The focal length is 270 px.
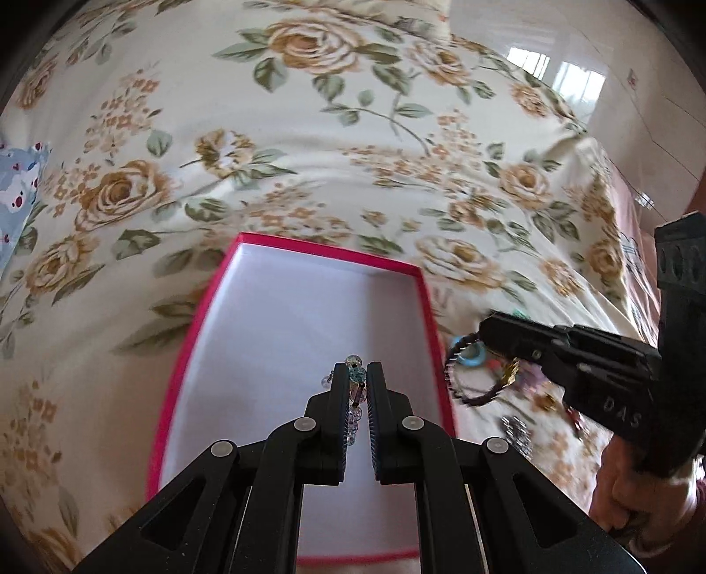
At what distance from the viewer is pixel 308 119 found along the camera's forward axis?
14.64 inches

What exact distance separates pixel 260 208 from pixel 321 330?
0.215 metres

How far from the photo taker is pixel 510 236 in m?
0.480

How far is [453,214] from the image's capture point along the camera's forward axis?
45.9cm

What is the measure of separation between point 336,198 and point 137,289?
0.307 meters

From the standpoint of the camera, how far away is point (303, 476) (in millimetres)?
66

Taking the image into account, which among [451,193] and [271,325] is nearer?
[271,325]

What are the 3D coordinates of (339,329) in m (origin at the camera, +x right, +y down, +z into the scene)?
(-0.017, 0.025, 0.259)

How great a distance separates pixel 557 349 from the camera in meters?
0.105

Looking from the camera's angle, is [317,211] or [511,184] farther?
[511,184]

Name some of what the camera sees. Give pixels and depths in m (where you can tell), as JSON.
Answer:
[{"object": "shallow pink box", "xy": [425, 311], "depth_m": 0.279}, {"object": "pale glass-bead bracelet", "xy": [357, 374]}, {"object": "silver chain", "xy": [514, 430]}]

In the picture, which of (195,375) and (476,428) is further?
(476,428)

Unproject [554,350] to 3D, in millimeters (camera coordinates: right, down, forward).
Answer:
(96, 23, 106)

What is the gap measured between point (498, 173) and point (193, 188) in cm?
62.5

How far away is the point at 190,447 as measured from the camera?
15.0 centimetres

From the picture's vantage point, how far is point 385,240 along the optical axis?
35.7 centimetres

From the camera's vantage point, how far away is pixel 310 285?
0.931 ft

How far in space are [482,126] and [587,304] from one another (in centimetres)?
44.6
